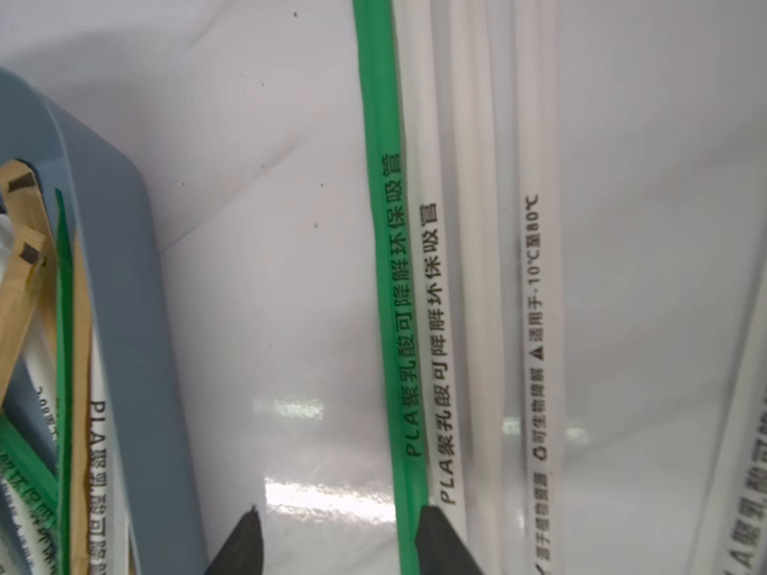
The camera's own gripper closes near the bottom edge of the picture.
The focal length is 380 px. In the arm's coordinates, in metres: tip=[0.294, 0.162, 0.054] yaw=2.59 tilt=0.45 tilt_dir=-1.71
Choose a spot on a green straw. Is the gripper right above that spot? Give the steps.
Green straw: pixel (387, 290)
Going straight down, the gripper lands at: (363, 476)
Error right in the picture ≈ 0.007 m
Error up in the picture ≈ 0.061 m
Picture right, in the arm's axes = (cos(yaw), sin(yaw)) = (cos(2.59), sin(2.59)) = (-0.852, 0.524)
Picture up, in the arm's axes = (-sin(yaw), cos(yaw)) = (-0.524, -0.852)
Move = error right · picture right + error up · picture up = 0.007 · (-0.852, 0.524) + 0.061 · (-0.524, -0.852) = (-0.038, -0.048) m
Goal = tip + move = (0.294, 0.162) + (-0.038, -0.048) = (0.256, 0.114) m
Distance to move = √((-0.038)² + (-0.048)²) = 0.061 m
Lined up (within 0.02 m)? 0.061 ≥ 0.02, so no
